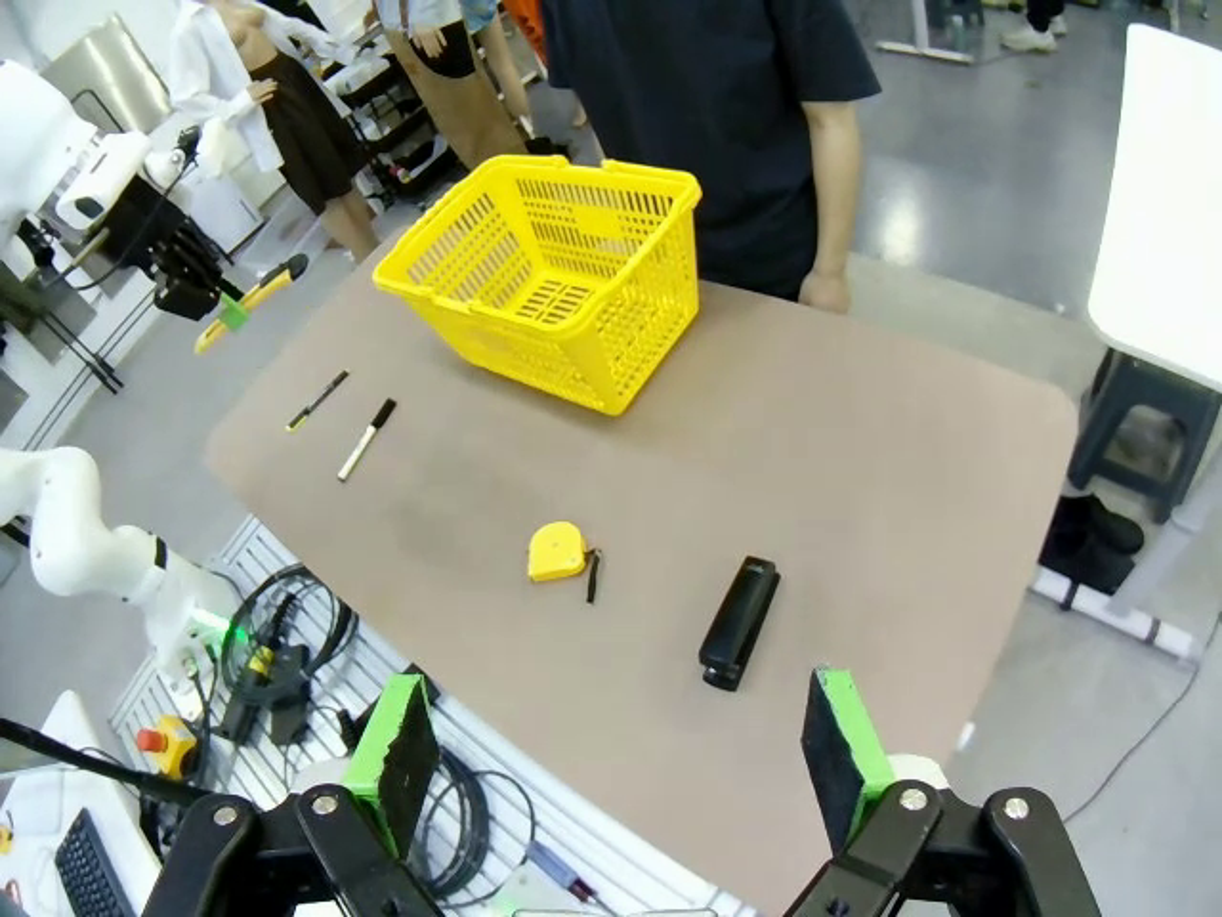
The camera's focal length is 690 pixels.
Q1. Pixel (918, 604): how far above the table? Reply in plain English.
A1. Its height is 0.0 cm.

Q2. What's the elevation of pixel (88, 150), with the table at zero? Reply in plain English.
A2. Its height is 56.0 cm.

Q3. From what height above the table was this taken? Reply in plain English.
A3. The camera is at 60.2 cm.

